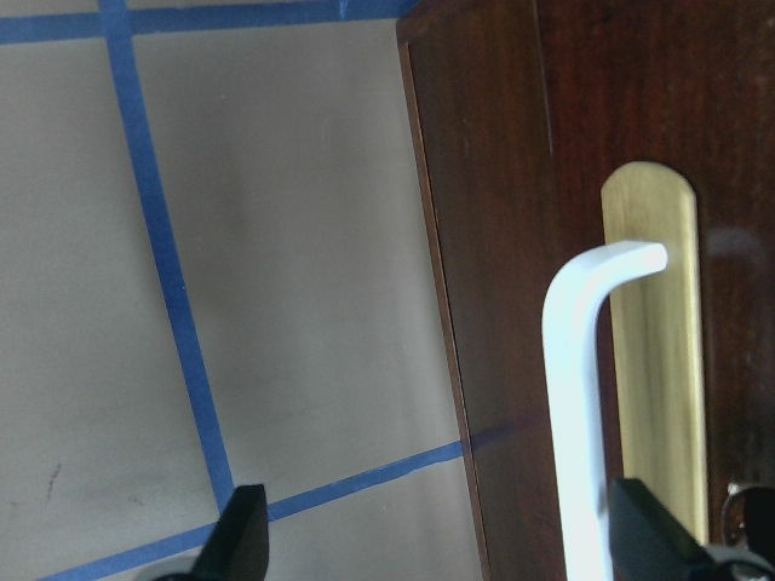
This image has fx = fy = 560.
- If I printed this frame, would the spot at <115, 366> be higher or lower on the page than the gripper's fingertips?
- In the frame, the spot at <115, 366> appears higher than the gripper's fingertips.
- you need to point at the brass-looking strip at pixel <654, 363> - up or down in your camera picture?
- Go up to aim at the brass-looking strip at pixel <654, 363>.
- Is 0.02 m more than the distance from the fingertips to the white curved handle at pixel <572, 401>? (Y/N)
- N.
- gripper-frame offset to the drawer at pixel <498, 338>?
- The TCP reaches the drawer at pixel <498, 338> after a tool-frame translation of 0.035 m to the right, 0.026 m up and 0.097 m forward.
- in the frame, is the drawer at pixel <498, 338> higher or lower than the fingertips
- In the frame, the drawer at pixel <498, 338> appears higher than the fingertips.
